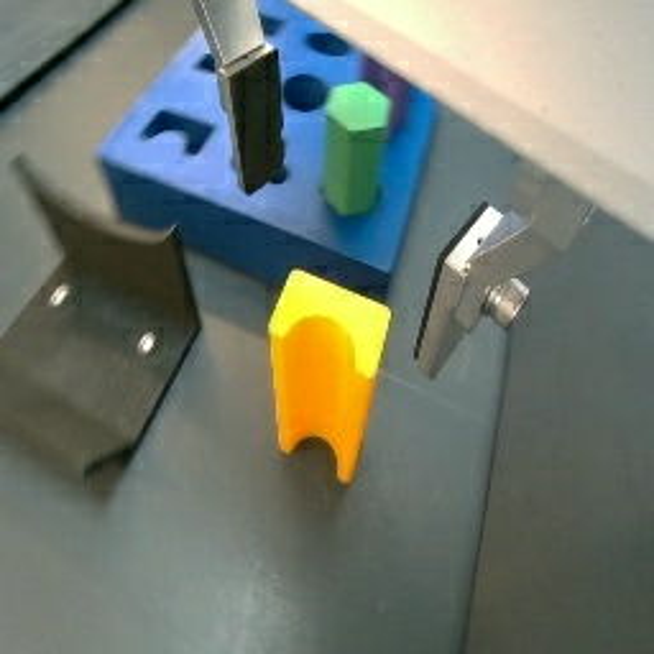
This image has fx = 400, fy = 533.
Estimate the real-world distance between the green hexagonal peg at pixel (356, 149) and the surface at (21, 325). (in centimetres) A rough figure will do. Answer in JSON.
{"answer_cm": 25}
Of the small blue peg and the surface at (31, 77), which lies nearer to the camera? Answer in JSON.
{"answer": null}
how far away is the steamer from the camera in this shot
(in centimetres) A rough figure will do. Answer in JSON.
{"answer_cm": null}
